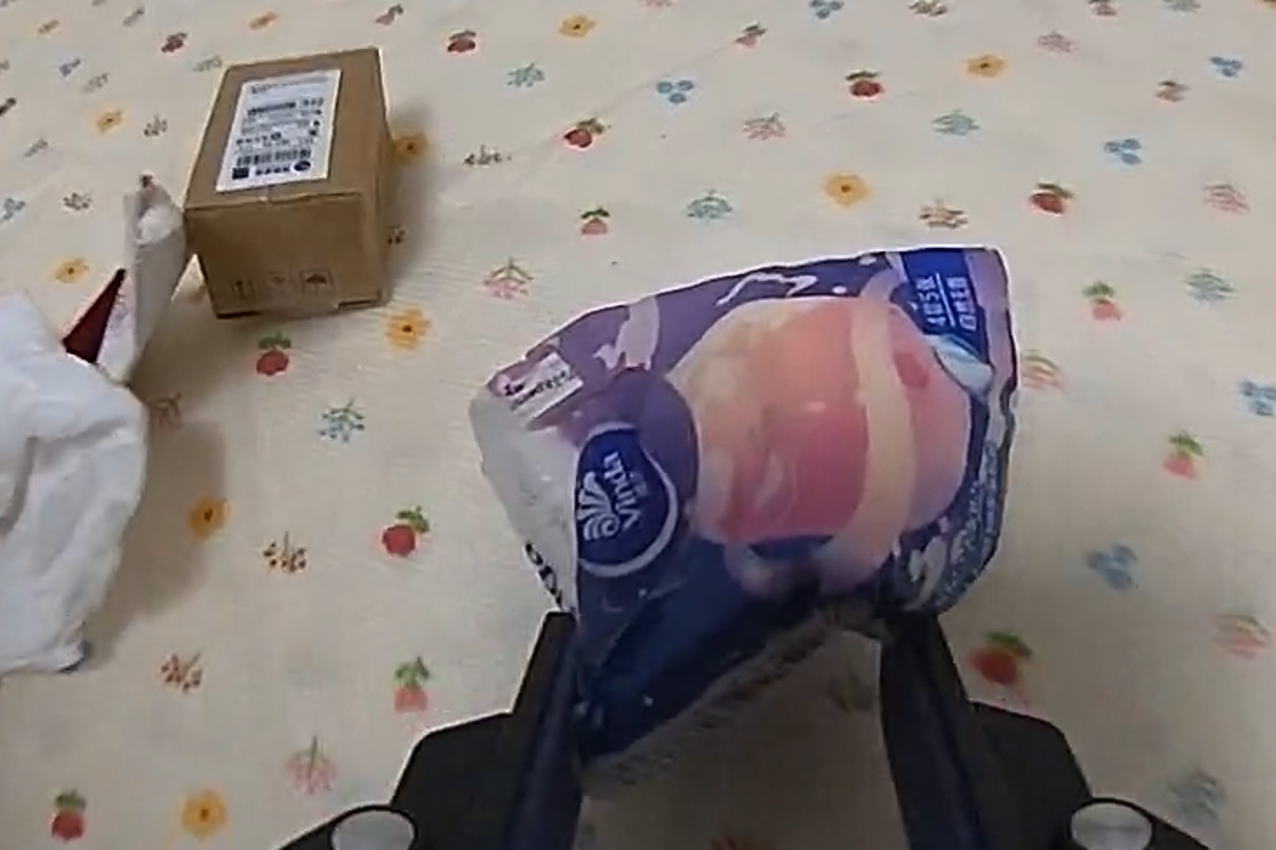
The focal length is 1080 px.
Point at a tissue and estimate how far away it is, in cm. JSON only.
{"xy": [734, 466], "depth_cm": 10.0}
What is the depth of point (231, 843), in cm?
12.9
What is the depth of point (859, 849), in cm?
12.5
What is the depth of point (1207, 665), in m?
0.135
